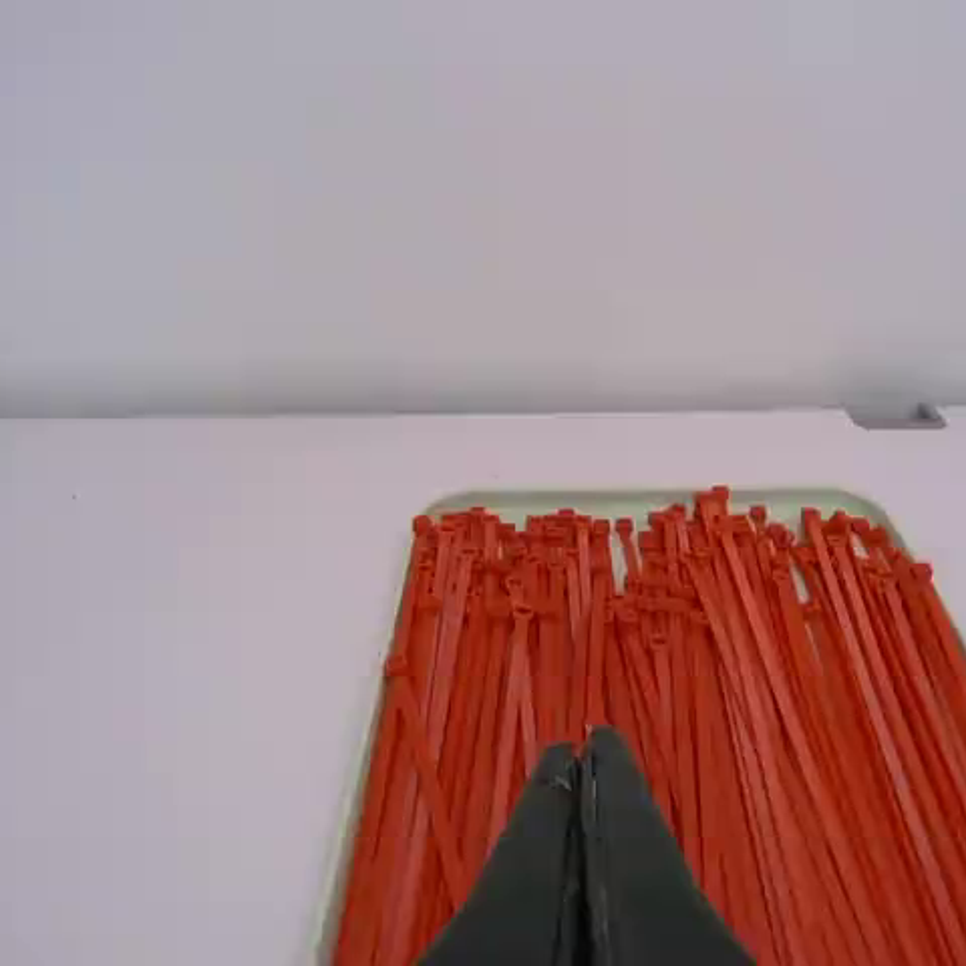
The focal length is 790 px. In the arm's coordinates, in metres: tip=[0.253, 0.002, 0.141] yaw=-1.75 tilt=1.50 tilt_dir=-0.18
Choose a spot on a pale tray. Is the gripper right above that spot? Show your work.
Pale tray: at (624, 500)
Where the gripper would land: below the image
Gap right in the image ≈ 0.023 m
Gap up in the image ≈ 0.332 m
Image right, in the arm's axes = (cos(yaw), sin(yaw)) = (cos(-1.75), sin(-1.75)) = (-0.178, -0.984)
Image up, in the arm's axes = (-sin(yaw), cos(yaw)) = (0.984, -0.178)
Move = gap right × image right + gap up × image up = 0.023 × (-0.178, -0.984) + 0.332 × (0.984, -0.178) = (0.323, -0.082) m
New position = tip + move = (0.253, 0.002) + (0.323, -0.082) = (0.576, -0.080) m
Distance to move = √(0.323² + (-0.082)²) = 0.333 m
Lined up (within 0.02 m)? 0.333 ≥ 0.02, so no
